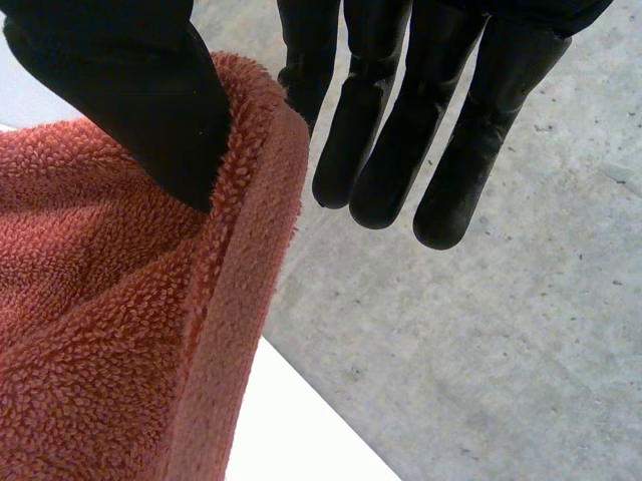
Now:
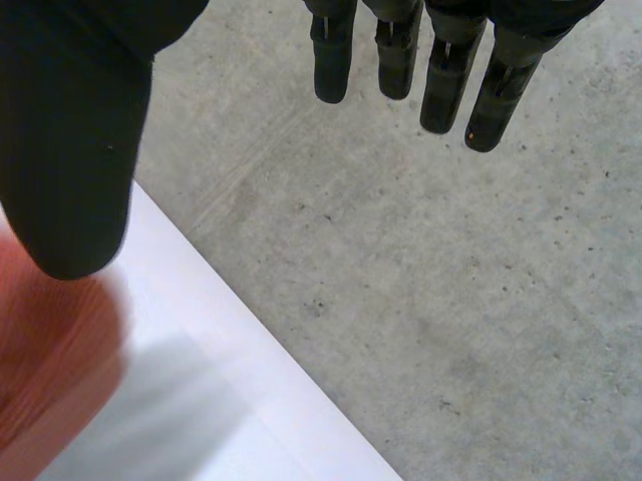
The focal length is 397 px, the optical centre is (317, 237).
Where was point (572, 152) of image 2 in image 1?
[549, 240]
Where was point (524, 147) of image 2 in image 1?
[509, 238]
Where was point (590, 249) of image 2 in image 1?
[573, 319]
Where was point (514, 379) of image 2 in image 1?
[520, 429]
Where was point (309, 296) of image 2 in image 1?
[348, 364]
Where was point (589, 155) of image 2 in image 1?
[564, 242]
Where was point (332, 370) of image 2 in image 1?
[371, 424]
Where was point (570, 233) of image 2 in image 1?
[555, 307]
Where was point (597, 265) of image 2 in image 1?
[580, 332]
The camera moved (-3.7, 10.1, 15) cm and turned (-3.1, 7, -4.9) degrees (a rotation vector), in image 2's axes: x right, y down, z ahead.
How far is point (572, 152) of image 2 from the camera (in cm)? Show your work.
Same point in image 1: (549, 240)
Lens distortion: small
Without the rotation = (549, 240) rotated by (3.1, -7, 4.9) degrees = (488, 236)
Parallax in x = 488 − 572 = -84 px
Pixels from centre = 488 − 317 = 171 px
Depth = (focal length × move right − pixels from centre × move ahead) ÷ parallax = (397 × (-3.7) − 171 × 15) ÷ (-84) = (-1468.9 − 2565) ÷ (-84) = -4033.9 ÷ (-84) = 48.0 cm
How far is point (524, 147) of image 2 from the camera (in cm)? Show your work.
Same point in image 1: (509, 238)
Lens distortion: small
Without the rotation = (509, 238) rotated by (3.1, -7, 4.9) degrees = (452, 231)
Parallax in y = 231 − 147 = 84 px
Pixels from centre = 231 − 237 = -6 px
Depth = (focal length × move down − pixels from centre × move ahead) ÷ parallax = (397 × 10.1 − (-6) × 15) ÷ 84 = (4009.7 − (-90)) ÷ 84 = 4099.7 ÷ 84 = 48.8 cm
